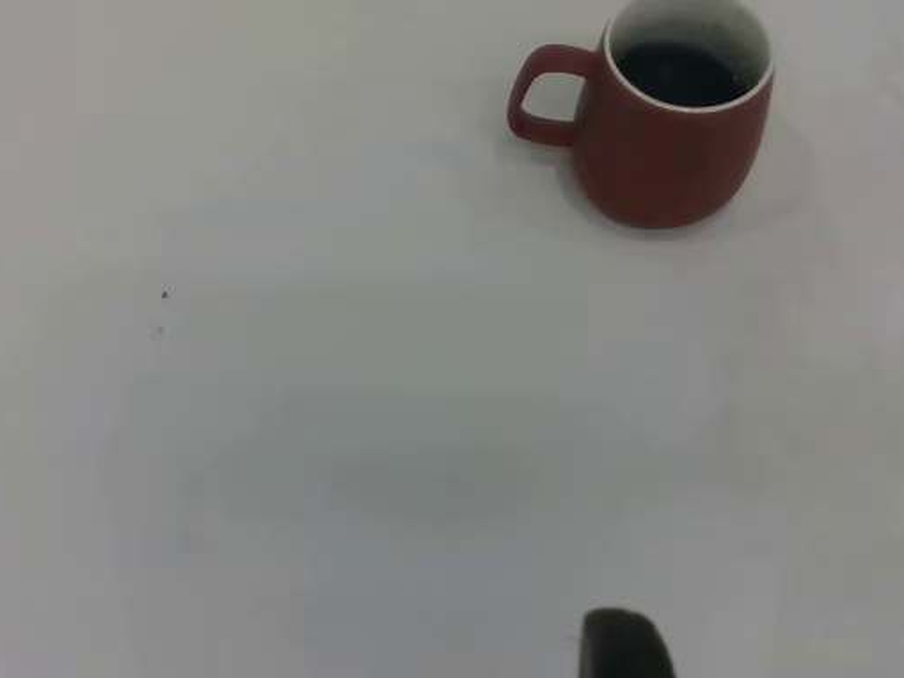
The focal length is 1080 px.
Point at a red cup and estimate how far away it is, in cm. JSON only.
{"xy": [668, 118], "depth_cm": 49.4}
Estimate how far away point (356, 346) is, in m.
0.542
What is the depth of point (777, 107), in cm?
60.4
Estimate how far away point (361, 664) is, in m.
0.472
